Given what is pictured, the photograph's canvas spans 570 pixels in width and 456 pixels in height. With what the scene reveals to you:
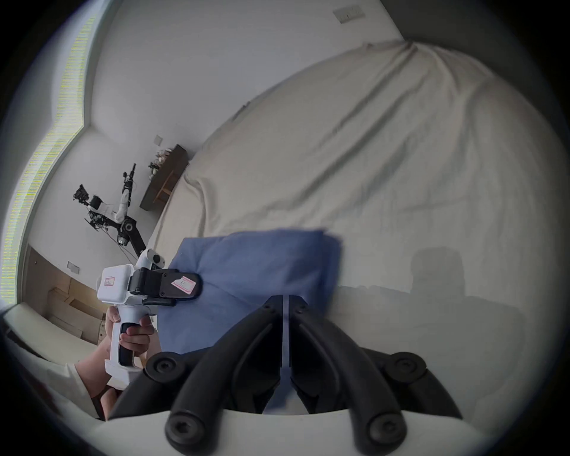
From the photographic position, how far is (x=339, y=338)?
0.061 meters

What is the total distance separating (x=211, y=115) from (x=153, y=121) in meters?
0.779

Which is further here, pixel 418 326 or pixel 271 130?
pixel 271 130

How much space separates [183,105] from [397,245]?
6.095 ft

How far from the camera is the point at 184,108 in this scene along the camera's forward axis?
1.148 metres

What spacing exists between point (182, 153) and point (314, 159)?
1981 mm

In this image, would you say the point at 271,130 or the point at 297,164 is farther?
the point at 271,130

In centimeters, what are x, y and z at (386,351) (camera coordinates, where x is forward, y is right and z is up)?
(9.9, 8.4, -10.3)

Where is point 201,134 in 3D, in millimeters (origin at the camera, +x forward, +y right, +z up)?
(1445, -871, 972)

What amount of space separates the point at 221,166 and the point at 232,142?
0.663 feet

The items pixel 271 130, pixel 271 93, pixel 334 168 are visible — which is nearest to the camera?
pixel 334 168

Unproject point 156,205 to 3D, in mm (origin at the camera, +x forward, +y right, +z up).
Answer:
(1724, -1620, 285)

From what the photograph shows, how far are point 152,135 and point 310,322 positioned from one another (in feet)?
7.852

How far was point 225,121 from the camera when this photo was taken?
4.242ft

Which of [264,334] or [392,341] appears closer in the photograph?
[264,334]

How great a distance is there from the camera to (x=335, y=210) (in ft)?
0.667

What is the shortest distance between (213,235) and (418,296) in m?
0.382

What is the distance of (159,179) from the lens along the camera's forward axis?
1.388 metres

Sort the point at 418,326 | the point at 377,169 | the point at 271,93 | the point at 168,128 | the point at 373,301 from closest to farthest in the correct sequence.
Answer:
the point at 418,326 < the point at 373,301 < the point at 377,169 < the point at 271,93 < the point at 168,128

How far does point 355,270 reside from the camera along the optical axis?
15.5 cm

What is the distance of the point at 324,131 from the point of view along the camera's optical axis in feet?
0.976

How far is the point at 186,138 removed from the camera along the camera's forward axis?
1.490 meters

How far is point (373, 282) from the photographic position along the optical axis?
139 mm
